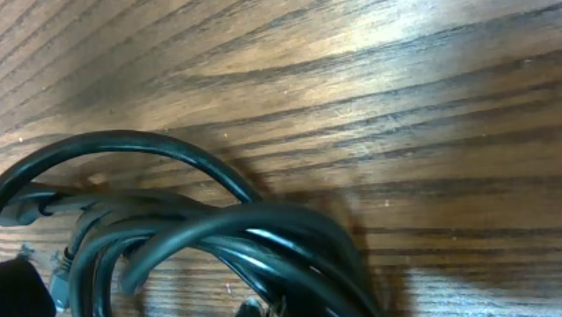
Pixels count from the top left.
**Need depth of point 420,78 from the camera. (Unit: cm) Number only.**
9.2

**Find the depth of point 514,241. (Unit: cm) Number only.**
9.0

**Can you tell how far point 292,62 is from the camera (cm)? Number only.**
10.6

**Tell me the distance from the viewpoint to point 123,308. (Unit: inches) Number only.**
6.4

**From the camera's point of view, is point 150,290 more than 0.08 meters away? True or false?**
True

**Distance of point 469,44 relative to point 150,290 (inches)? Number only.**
5.0

